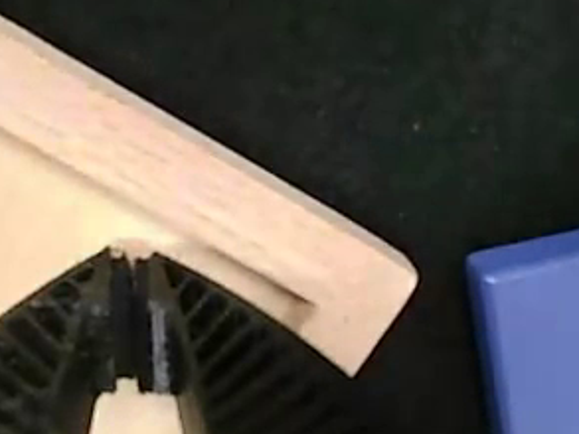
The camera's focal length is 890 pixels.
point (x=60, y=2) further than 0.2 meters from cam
No

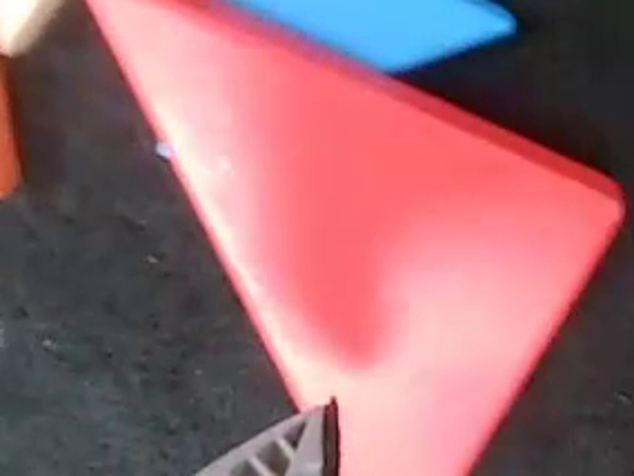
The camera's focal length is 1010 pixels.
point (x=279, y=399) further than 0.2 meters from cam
No

